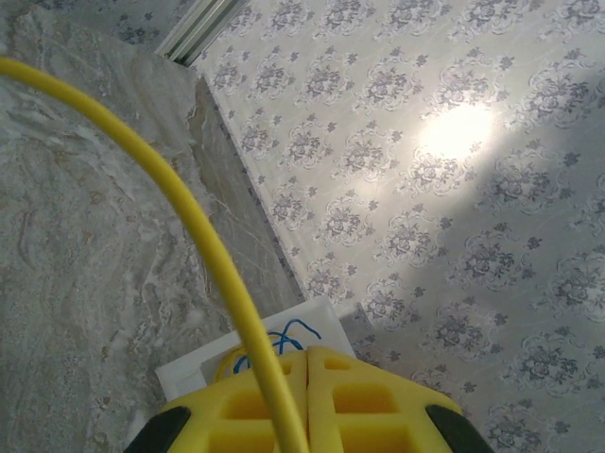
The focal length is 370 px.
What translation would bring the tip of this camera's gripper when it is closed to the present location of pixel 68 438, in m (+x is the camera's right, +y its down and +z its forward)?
(-0.151, 0.099, 0.139)

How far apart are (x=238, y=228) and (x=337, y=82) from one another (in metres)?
0.225

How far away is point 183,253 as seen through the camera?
37.8 centimetres

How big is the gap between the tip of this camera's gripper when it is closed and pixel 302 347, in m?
0.302

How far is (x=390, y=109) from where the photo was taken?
437 millimetres

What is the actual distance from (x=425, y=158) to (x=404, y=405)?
1.286ft

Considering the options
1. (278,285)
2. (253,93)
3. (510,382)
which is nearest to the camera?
(510,382)

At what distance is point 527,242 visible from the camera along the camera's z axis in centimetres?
37.3

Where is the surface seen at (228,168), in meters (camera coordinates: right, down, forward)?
(-0.105, -0.082, 0.514)

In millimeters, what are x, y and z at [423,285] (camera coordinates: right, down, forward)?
(138, 68, 428)

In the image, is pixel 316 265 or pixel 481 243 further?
pixel 316 265

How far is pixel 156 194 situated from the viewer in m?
0.388

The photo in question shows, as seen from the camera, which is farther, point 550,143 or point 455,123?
point 455,123

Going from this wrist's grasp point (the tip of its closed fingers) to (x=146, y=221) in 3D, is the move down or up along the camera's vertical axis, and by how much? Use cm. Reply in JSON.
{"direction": "up", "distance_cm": 4.1}

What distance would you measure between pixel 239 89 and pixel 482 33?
0.329 m

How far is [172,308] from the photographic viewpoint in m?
0.337

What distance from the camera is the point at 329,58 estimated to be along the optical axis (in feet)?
1.556

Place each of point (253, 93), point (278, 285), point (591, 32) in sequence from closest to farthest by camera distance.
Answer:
point (591, 32) → point (278, 285) → point (253, 93)

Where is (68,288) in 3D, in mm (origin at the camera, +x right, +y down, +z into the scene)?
(-177, 46, 276)

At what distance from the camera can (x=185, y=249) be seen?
0.383 meters

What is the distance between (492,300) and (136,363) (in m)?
0.349

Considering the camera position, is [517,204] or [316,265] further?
[316,265]

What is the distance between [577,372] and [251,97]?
511 mm

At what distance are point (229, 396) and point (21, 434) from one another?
23.1 cm

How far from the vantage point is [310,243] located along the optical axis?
0.501 m

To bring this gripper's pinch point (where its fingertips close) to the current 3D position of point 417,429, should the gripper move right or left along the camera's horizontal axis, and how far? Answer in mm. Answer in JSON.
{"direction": "right", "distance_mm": 17}

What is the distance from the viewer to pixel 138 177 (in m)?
0.380
